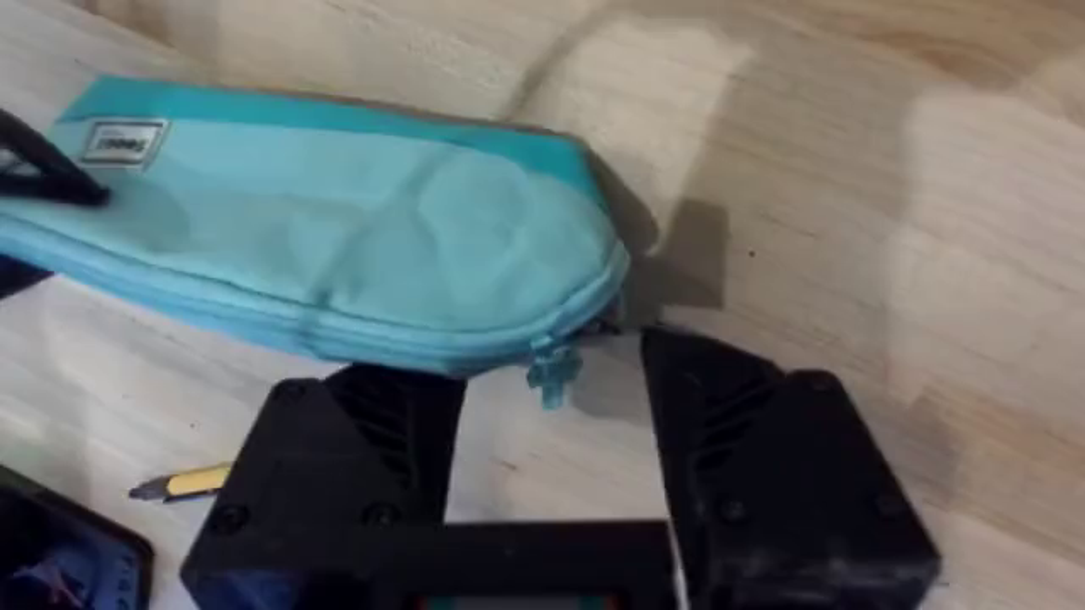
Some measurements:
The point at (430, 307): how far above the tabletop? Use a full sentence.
Relative to the tabletop, the height of the point at (430, 307) is 3.3 in.

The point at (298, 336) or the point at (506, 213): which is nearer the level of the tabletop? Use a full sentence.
Of the point at (298, 336) and the point at (506, 213), the point at (506, 213) is lower.

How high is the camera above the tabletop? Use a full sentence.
The camera is 8.9 in above the tabletop.

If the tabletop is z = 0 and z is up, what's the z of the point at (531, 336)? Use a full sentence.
Relative to the tabletop, the height of the point at (531, 336) is 3.2 in.

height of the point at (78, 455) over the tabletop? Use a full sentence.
The point at (78, 455) is 0.0 in above the tabletop.

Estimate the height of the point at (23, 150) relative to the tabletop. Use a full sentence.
The point at (23, 150) is 3.1 in above the tabletop.

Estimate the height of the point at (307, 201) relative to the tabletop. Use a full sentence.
The point at (307, 201) is 2.5 in above the tabletop.

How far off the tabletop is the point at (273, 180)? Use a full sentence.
The point at (273, 180) is 2.1 in above the tabletop.

